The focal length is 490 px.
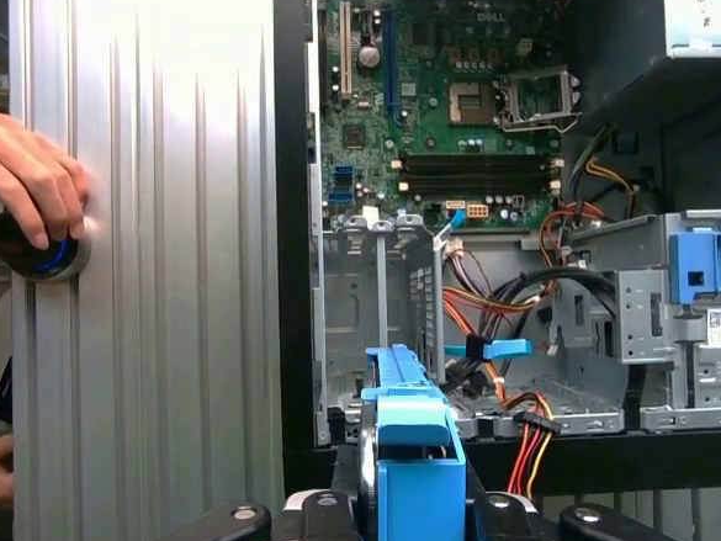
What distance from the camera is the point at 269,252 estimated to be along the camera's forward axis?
0.467 meters

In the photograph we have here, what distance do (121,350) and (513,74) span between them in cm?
45.0

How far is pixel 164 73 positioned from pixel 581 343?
456 millimetres

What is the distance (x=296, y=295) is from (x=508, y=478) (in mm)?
168

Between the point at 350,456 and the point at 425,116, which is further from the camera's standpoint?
the point at 425,116

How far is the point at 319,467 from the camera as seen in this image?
285mm

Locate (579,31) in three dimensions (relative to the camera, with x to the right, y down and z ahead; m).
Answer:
(0.196, -0.214, 0.435)

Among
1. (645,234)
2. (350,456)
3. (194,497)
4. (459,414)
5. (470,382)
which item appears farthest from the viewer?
(194,497)

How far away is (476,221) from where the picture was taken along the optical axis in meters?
0.458

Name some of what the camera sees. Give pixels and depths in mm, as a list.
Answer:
- knob (46,258): 425 mm

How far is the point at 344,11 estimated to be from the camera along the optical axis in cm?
45.5

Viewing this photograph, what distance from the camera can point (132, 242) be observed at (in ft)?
1.516

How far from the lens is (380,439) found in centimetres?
11.7

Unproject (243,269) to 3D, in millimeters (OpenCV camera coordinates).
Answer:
(-111, -1, 465)

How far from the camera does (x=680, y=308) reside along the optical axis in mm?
311

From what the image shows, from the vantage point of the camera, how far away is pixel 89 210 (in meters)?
0.462

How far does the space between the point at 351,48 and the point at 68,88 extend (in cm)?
27.2

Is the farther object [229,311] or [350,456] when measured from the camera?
[229,311]
